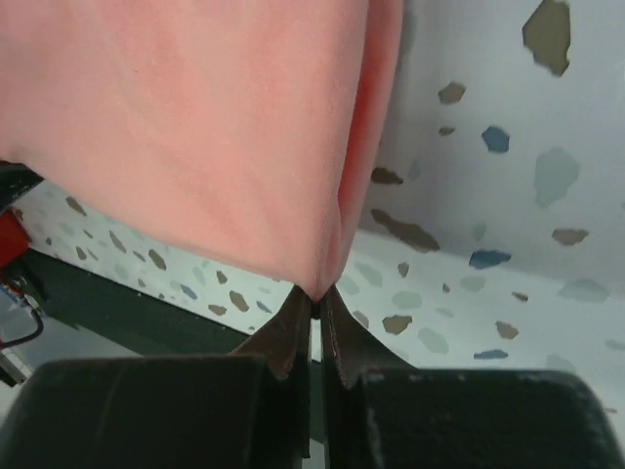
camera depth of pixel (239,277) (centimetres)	23.9
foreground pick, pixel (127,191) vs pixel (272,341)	pixel (272,341)
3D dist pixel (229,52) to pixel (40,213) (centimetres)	28.4
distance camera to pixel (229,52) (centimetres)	13.2
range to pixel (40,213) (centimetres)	32.3
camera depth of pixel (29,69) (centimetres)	18.5
